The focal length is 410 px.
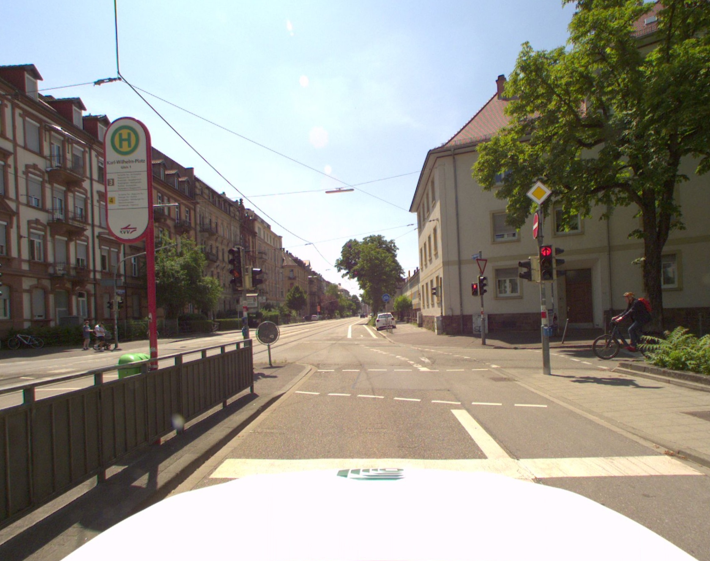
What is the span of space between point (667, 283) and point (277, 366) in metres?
18.0

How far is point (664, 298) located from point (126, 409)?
21.7 metres

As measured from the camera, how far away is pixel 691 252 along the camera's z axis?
17782 millimetres

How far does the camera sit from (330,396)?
753 cm

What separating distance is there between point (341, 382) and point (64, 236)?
30181 millimetres

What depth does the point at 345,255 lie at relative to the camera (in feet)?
202

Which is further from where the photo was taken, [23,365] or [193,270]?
[193,270]

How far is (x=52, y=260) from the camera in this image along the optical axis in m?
29.0

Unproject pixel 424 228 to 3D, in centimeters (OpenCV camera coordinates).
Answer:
(527, -375, 3083)

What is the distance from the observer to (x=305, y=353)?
623 inches

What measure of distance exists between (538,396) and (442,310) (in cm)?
1638

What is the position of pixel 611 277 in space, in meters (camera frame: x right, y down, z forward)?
(12.29, -0.13, 19.38)

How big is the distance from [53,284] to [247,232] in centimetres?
4509

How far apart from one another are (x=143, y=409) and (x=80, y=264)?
1341 inches

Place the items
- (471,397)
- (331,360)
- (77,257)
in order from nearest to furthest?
1. (471,397)
2. (331,360)
3. (77,257)

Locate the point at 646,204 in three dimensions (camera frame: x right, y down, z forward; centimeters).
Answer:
(1117, -283, 1565)

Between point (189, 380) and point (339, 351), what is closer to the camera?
point (189, 380)

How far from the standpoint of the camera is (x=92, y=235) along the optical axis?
109 ft

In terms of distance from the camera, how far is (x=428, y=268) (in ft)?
95.9

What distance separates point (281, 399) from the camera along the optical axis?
737 centimetres

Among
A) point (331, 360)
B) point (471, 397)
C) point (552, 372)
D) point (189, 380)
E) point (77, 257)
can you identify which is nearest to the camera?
point (189, 380)

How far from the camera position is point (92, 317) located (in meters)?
32.5
